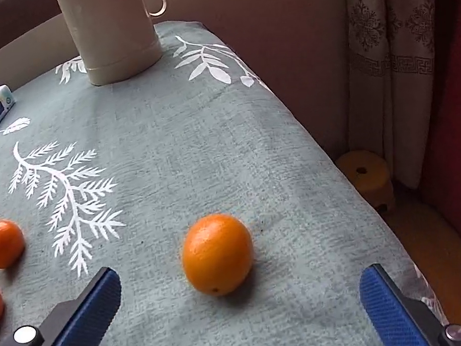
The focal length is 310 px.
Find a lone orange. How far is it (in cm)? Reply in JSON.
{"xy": [217, 253], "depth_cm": 14.5}
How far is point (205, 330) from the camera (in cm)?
14.4
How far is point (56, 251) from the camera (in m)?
0.205
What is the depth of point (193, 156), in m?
0.247
